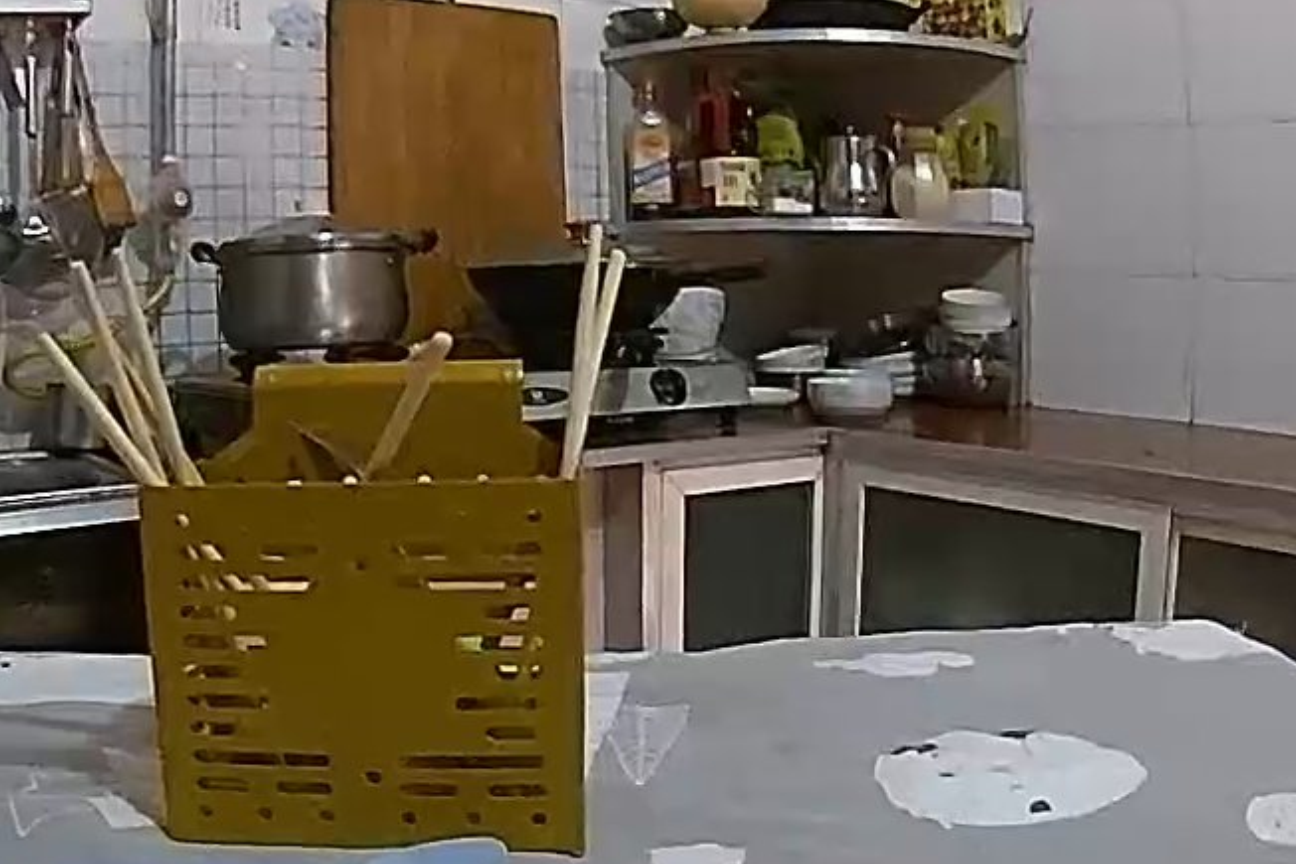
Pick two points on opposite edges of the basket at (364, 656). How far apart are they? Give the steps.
Physical size ≈ 14.8 cm
Edges: (153, 669), (582, 665)
Size in the image = √((582 - 153)² + (669 - 665)²) = 429 px
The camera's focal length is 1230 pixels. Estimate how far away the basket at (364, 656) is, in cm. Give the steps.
Distance = focal length × physical size / size in the image = 1230 × 14.8 / 429 = 42.4 cm
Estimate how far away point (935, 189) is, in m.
1.915
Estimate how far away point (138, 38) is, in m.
1.631
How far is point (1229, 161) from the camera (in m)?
1.620
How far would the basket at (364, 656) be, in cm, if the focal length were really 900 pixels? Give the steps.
Distance = focal length × physical size / size in the image = 900 × 14.8 / 429 = 31.0 cm
